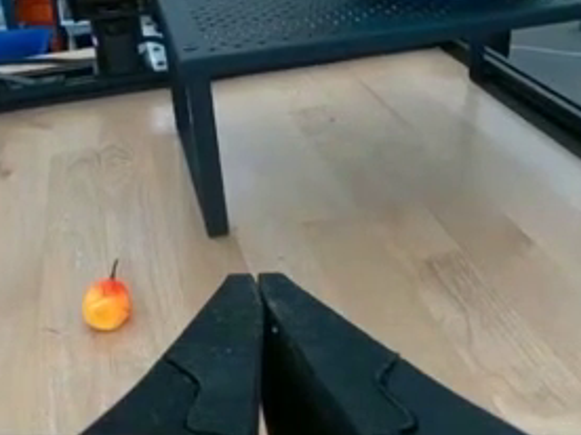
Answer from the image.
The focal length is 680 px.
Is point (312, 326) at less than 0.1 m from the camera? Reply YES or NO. YES
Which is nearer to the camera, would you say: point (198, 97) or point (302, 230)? Point (198, 97)
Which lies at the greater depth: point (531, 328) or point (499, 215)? Point (499, 215)
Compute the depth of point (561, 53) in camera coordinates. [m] Approximately 3.046 m
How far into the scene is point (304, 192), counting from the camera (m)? Approximately 0.541 m
